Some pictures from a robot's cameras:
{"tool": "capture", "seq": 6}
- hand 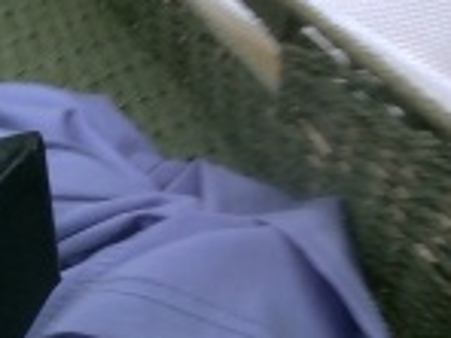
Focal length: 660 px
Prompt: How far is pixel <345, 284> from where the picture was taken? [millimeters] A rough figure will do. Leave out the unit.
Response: 194

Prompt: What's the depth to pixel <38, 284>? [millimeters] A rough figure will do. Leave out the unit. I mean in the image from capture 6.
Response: 91

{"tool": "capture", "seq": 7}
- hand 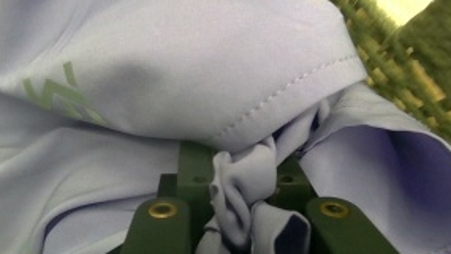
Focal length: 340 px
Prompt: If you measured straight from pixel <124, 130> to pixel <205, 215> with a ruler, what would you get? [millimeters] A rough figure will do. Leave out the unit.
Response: 36

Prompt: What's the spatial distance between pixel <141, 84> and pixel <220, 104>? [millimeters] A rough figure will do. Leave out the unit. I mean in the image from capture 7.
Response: 22

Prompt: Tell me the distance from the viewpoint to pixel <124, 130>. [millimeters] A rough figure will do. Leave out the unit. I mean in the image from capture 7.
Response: 96

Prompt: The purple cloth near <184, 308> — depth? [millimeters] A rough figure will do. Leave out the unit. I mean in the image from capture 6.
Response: 159

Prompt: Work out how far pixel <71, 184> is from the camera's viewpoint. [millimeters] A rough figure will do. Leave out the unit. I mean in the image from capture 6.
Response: 209

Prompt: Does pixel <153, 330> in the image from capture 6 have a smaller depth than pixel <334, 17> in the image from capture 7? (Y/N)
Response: N

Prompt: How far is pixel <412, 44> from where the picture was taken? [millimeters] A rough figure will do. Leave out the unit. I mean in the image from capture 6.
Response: 321

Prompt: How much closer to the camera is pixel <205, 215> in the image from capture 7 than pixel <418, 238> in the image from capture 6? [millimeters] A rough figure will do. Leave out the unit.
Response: 139

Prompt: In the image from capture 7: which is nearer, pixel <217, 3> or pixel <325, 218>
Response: pixel <325, 218>

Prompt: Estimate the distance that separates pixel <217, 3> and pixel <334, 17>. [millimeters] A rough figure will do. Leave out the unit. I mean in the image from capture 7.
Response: 31

